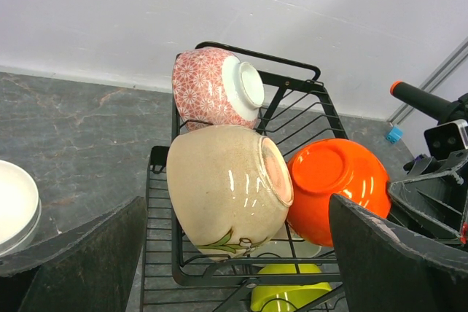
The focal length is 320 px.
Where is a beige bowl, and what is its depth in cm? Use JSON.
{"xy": [227, 173], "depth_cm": 22.0}
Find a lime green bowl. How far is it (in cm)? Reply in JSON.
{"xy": [277, 299], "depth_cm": 45.1}
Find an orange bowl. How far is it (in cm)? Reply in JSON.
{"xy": [334, 168], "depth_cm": 28.4}
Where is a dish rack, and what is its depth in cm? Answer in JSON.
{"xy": [180, 275], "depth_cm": 21.7}
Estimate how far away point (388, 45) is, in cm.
75.9
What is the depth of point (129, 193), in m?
0.509
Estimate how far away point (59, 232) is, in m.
0.435
